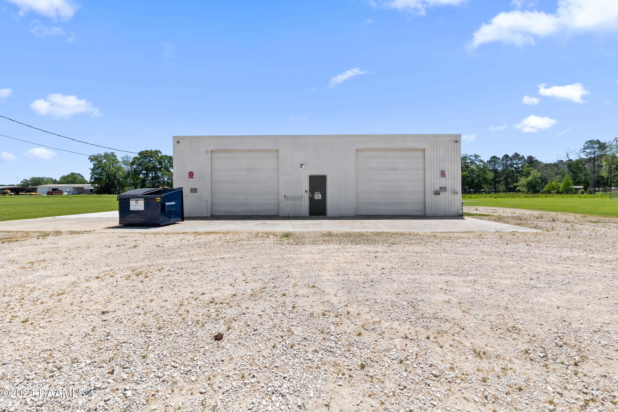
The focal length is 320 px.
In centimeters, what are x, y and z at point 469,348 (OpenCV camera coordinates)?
(146, 129, 290)

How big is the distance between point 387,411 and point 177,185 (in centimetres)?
1616

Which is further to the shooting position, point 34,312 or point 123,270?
point 123,270

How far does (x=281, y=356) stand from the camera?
2.77 m

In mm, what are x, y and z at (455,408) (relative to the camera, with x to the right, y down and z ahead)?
(984, 1362, 2143)

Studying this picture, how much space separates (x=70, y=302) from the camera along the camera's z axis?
160 inches

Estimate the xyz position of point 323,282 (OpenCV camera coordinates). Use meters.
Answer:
(0.23, 1.17, 4.85)

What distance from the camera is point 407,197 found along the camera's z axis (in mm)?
16672

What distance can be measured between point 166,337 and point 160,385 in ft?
2.50

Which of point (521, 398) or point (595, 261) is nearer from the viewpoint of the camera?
point (521, 398)

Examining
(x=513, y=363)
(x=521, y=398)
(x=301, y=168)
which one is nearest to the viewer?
(x=521, y=398)

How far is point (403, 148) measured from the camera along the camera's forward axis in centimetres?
1636

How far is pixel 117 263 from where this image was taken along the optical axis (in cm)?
612

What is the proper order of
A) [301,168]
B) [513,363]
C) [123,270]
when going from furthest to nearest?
[301,168], [123,270], [513,363]

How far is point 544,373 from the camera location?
2514 mm

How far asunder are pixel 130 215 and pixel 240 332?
11472 mm

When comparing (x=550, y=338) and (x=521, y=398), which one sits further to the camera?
(x=550, y=338)

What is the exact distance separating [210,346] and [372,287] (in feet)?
8.20

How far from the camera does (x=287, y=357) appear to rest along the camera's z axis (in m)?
2.75

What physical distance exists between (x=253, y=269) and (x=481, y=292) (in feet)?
11.7

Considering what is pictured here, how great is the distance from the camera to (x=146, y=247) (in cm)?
791

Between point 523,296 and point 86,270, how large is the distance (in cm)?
689

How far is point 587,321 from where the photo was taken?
344 cm
